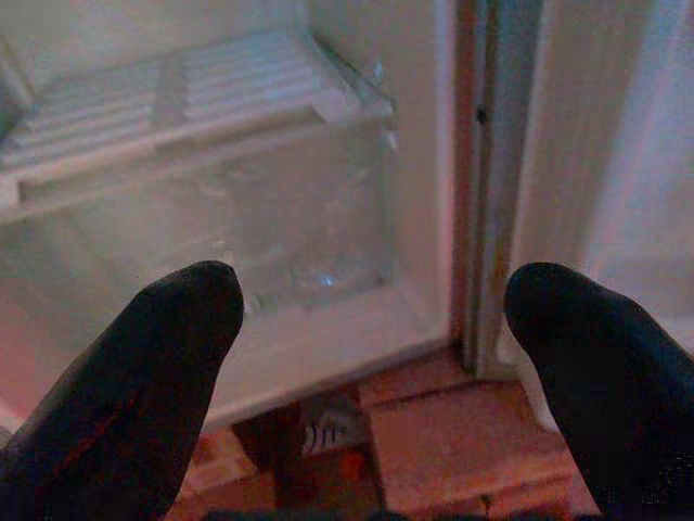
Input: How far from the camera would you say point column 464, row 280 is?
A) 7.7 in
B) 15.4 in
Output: B) 15.4 in
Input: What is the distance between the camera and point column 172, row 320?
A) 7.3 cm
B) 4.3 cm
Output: A) 7.3 cm
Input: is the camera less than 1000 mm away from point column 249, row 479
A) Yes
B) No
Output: A) Yes
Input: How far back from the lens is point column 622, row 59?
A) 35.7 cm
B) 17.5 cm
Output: B) 17.5 cm
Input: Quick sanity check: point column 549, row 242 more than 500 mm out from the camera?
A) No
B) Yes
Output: A) No
